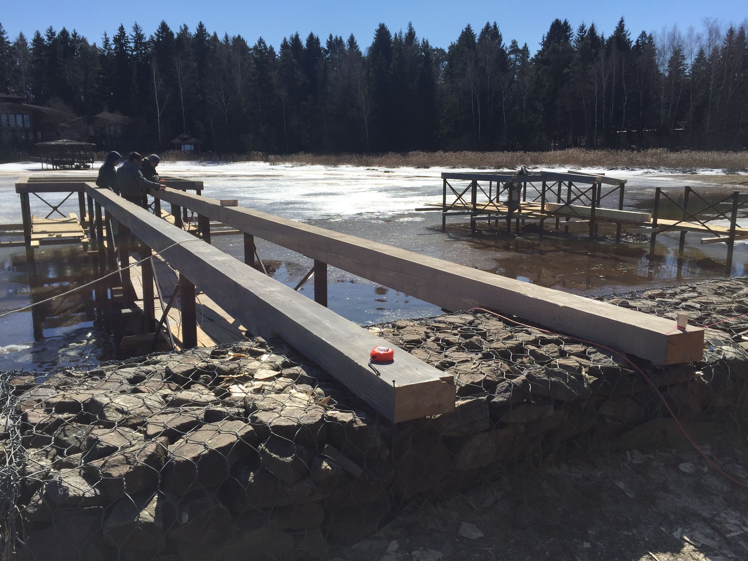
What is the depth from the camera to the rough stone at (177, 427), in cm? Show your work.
Edges: (146, 425), (199, 424)
True size across the view ≈ 20.3 cm
Size in pixels = √((199 - 146)² + (425 - 424)²) = 53 px
Focal length ≈ 620 px
Distance = focal length × true size / size in pixels = 620 × 20.3 / 53 = 237.5 cm
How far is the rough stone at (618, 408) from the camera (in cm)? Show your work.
Edges: (603, 403), (642, 414)
True size across the view ≈ 20.4 cm
Size in pixels = √((642 - 603)² + (414 - 403)²) = 41 px
Distance = focal length × true size / size in pixels = 620 × 20.4 / 41 = 308.5 cm
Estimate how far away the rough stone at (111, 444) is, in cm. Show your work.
Edges: (86, 456), (143, 437)
True size across the view ≈ 21.9 cm
Size in pixels = √((143 - 86)² + (456 - 437)²) = 60 px
Distance = focal length × true size / size in pixels = 620 × 21.9 / 60 = 226.3 cm
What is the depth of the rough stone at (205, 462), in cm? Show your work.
Edges: (164, 480), (257, 436)
True size across the view ≈ 35.7 cm
Size in pixels = √((257 - 164)² + (480 - 436)²) = 103 px
Distance = focal length × true size / size in pixels = 620 × 35.7 / 103 = 214.9 cm
